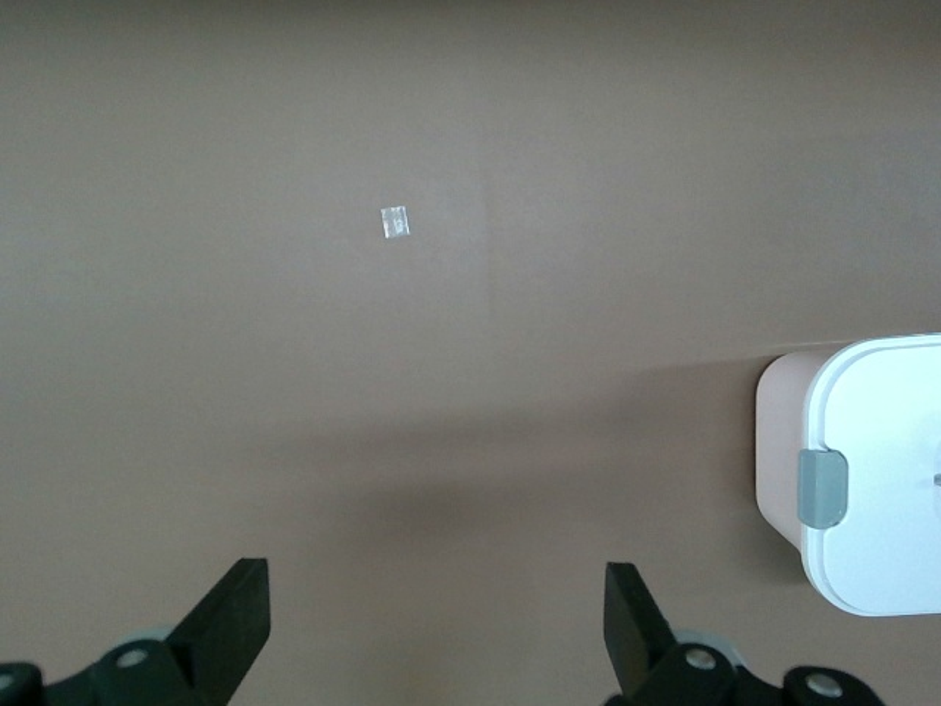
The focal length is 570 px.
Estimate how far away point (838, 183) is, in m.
0.576
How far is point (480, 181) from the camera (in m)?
0.562
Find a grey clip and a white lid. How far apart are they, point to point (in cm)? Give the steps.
Grey clip: at (821, 469), depth ≈ 45.5 cm
White lid: at (874, 397), depth ≈ 45.4 cm
Offset in the image plane ≈ 7.2 cm
Depth offset = 45.5 - 45.4 = 0.1 cm
Total distance = √(offset in the image plane² + depth offset²) = √(7.2² + 0.1²) = 7.2 cm
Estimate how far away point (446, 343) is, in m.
0.582
